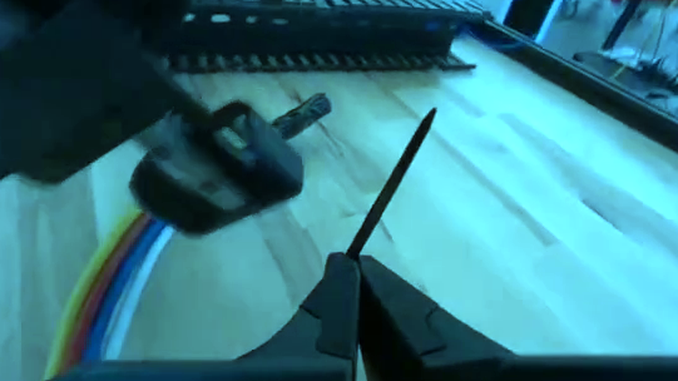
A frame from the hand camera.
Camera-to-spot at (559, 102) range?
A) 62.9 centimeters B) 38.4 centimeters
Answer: B) 38.4 centimeters
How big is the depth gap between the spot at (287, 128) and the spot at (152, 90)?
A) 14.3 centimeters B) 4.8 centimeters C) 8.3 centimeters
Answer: A) 14.3 centimeters
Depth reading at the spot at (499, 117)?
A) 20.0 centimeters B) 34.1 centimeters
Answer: B) 34.1 centimeters
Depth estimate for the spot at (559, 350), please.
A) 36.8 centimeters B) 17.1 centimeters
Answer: B) 17.1 centimeters
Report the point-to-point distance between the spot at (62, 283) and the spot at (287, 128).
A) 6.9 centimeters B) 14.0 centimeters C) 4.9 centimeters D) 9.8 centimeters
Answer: B) 14.0 centimeters
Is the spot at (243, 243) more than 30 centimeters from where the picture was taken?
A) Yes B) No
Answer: B) No
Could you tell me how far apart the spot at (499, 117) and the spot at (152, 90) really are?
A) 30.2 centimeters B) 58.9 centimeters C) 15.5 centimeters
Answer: A) 30.2 centimeters
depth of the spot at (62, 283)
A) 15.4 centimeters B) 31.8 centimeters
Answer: A) 15.4 centimeters
